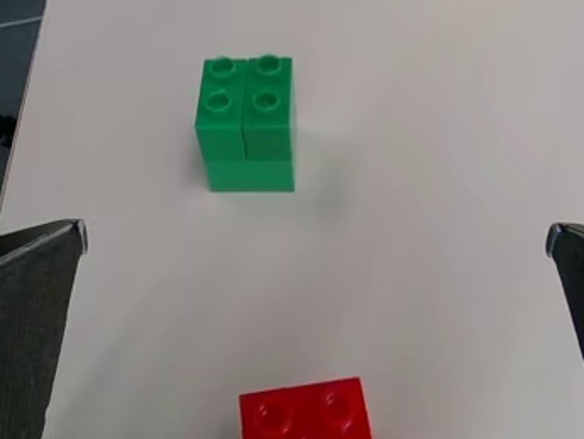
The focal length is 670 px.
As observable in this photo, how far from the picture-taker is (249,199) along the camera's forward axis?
0.758 ft

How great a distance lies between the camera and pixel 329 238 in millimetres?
221

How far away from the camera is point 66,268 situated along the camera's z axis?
89 millimetres

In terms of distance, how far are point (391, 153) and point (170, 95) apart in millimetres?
89

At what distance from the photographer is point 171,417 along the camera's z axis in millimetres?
191

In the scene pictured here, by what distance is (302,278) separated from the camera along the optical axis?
0.21 meters

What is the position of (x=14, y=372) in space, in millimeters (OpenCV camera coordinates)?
(-32, 17, 77)

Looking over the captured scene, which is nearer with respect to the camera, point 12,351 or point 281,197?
point 12,351

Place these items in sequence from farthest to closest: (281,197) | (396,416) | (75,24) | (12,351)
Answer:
(75,24)
(281,197)
(396,416)
(12,351)

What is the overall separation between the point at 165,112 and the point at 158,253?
0.06 m

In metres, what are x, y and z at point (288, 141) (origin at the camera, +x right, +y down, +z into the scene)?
(-0.001, -0.025, 0.210)

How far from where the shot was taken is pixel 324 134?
245mm

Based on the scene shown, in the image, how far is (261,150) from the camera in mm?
214

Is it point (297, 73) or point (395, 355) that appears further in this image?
point (297, 73)

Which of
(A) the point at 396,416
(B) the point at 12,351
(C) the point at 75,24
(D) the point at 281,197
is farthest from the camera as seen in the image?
(C) the point at 75,24

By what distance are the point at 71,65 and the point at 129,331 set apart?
0.12 meters

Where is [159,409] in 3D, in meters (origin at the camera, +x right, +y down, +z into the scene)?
(-0.038, 0.054, 0.193)

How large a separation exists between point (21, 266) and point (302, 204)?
159mm

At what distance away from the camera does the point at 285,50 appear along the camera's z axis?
0.27 m

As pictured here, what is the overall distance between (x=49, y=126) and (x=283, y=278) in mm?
113

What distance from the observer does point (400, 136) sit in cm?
24.2

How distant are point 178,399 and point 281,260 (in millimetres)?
54

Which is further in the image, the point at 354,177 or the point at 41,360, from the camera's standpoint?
the point at 354,177
